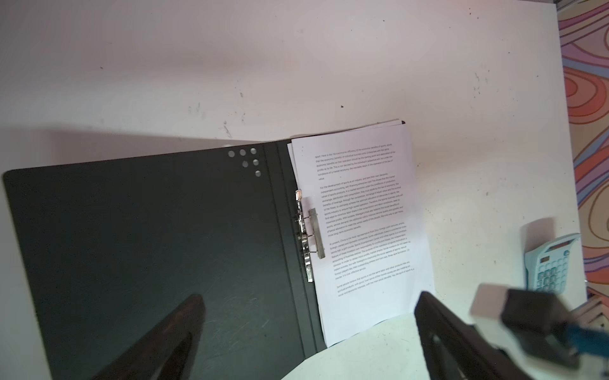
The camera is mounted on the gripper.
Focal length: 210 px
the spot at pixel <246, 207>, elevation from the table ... 0.0 cm
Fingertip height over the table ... 21.9 cm
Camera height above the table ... 31.0 cm
